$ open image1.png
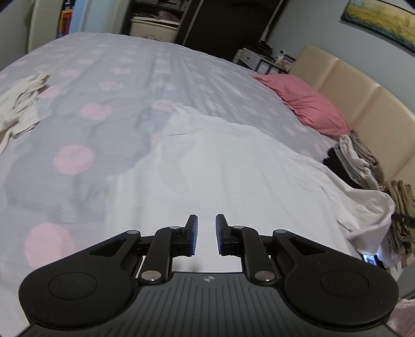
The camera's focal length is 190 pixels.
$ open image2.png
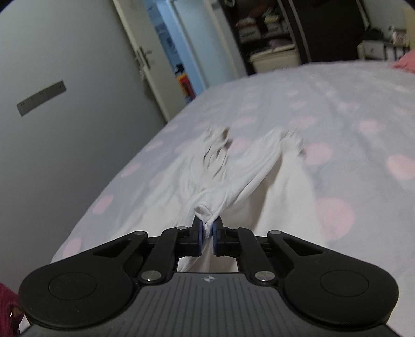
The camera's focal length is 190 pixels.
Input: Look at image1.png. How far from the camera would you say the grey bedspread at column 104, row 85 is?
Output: Maybe 43.7 cm.
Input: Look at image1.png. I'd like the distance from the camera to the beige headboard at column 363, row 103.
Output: I'd estimate 93.5 cm.
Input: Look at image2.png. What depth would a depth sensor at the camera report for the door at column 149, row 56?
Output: Looks like 161.2 cm.
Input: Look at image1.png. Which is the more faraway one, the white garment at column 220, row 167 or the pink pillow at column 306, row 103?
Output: I think the pink pillow.
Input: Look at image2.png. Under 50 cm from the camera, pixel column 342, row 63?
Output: no
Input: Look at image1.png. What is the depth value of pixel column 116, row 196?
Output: The depth is 24.6 cm.
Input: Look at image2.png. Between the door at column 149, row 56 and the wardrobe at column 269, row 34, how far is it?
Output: It's about 143.3 cm.
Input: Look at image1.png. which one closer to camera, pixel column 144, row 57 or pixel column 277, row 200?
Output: The closer one is pixel column 277, row 200.
